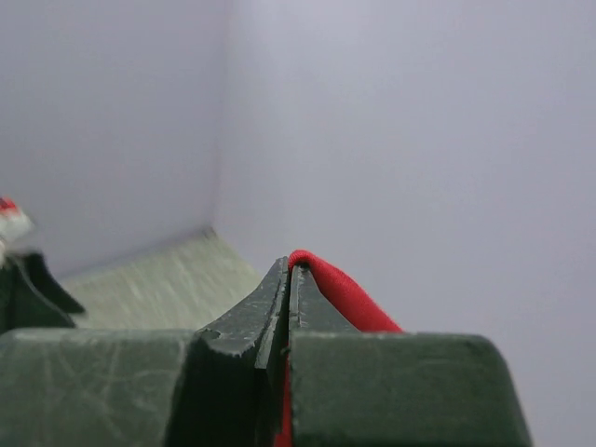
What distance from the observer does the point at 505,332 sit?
1.953ft

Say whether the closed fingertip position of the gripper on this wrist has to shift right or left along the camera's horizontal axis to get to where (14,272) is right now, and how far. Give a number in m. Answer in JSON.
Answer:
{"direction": "left", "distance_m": 0.360}

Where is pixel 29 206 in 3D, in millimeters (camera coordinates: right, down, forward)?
(-593, -33, 777)

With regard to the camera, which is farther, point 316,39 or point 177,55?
point 177,55

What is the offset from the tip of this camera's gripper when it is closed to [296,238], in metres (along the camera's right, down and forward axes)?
(-0.017, 0.024, 0.755)

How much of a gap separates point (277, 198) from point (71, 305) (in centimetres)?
49.1

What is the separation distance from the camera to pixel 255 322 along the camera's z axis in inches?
3.30

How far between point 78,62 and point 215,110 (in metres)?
0.34

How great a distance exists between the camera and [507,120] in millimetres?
506

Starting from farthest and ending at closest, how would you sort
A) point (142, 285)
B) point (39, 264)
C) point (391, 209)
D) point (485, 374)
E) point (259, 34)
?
point (142, 285)
point (259, 34)
point (391, 209)
point (39, 264)
point (485, 374)

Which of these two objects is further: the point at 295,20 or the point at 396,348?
the point at 295,20

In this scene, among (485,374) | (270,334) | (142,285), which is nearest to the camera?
(485,374)

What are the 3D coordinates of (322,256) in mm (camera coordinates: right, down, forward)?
(40, 81, 855)

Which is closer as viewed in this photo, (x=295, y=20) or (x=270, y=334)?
(x=270, y=334)

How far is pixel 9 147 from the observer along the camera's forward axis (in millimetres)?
698

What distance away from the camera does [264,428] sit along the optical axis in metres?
0.07

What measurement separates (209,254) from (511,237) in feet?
2.54

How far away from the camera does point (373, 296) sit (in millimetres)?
779

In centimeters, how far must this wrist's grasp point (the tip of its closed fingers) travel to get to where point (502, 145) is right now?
48.7

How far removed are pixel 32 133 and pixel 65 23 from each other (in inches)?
8.63

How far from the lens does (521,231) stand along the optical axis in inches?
21.04

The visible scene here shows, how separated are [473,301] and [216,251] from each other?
0.71 meters

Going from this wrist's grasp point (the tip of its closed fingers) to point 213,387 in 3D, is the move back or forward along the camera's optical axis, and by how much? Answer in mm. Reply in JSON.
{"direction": "back", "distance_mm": 107}

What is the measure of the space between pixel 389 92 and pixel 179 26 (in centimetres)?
50.5

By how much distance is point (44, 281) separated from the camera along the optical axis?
21.82 inches

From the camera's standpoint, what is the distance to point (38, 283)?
1.804ft

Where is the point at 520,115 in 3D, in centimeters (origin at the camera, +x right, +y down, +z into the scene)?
(29.3, -14.5, 49.4)
